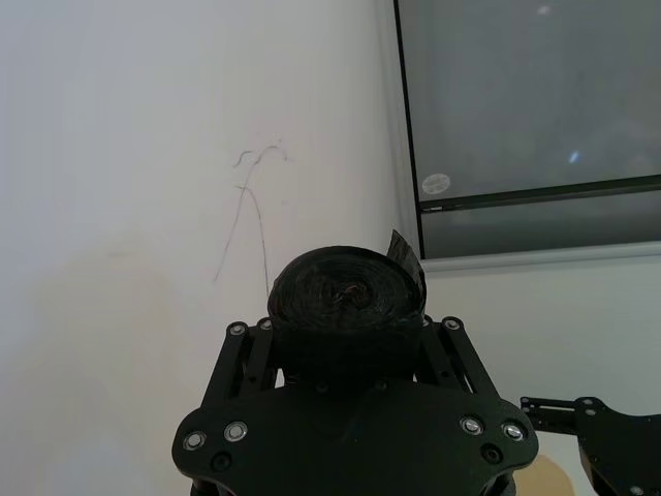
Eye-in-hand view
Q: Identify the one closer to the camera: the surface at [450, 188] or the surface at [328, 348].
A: the surface at [328, 348]
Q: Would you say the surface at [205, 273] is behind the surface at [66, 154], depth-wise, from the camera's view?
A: yes
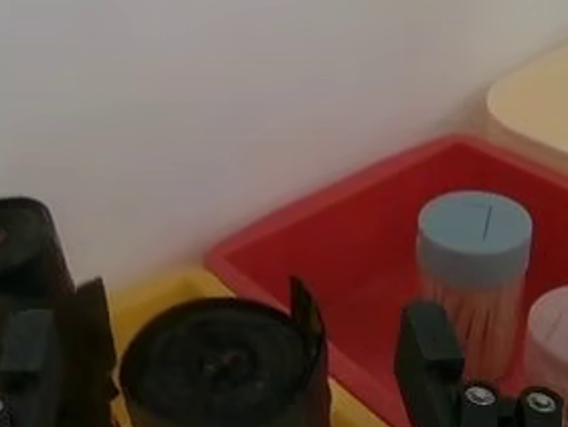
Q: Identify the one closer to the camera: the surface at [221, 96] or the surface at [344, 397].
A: the surface at [344, 397]
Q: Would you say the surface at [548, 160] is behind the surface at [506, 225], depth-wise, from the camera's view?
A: yes
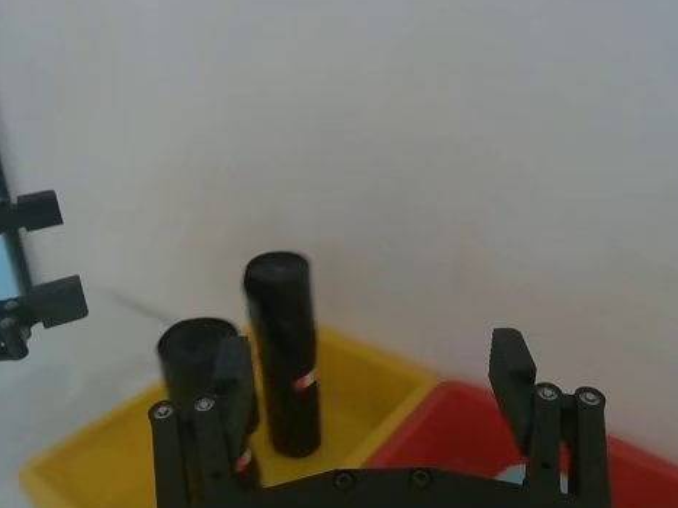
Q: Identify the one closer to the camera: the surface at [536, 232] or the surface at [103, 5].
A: the surface at [536, 232]
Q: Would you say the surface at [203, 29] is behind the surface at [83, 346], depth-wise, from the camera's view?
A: no
